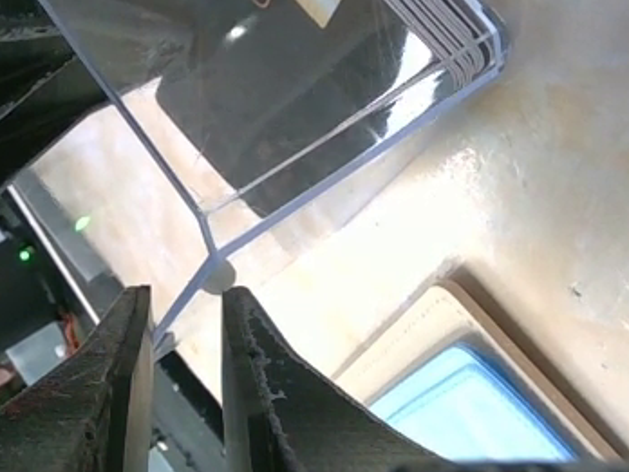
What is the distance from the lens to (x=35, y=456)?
0.070 m

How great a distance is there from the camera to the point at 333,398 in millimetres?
93

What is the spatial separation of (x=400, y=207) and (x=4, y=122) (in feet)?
0.283

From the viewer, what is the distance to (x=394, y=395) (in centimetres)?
21.0

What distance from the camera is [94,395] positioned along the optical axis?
0.291 ft

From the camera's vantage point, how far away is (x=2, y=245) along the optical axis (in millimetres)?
466

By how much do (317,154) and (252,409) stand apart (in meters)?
0.074

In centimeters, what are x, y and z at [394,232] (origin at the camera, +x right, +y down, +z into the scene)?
(1.8, -0.1, 18.4)

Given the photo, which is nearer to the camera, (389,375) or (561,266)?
(561,266)

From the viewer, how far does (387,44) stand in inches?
5.29

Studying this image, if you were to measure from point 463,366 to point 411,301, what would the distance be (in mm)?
23

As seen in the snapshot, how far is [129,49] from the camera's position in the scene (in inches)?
5.91

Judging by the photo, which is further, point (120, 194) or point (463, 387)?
point (120, 194)

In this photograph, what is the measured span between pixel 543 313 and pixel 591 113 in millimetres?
48

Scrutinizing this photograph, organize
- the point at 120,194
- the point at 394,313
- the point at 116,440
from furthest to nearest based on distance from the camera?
the point at 120,194 → the point at 394,313 → the point at 116,440

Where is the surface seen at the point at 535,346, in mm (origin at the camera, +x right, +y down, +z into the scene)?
(44, 22, 166)

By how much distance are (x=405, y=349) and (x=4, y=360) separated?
34.9cm

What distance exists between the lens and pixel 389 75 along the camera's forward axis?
0.448 ft

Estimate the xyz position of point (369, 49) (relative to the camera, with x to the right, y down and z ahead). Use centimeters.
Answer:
(0.9, -3.2, 13.7)

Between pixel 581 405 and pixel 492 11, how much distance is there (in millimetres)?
83

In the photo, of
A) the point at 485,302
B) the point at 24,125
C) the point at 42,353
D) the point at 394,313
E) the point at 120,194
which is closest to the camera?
the point at 24,125

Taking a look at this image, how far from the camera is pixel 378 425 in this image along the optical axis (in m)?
0.086

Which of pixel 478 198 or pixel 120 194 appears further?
pixel 120 194
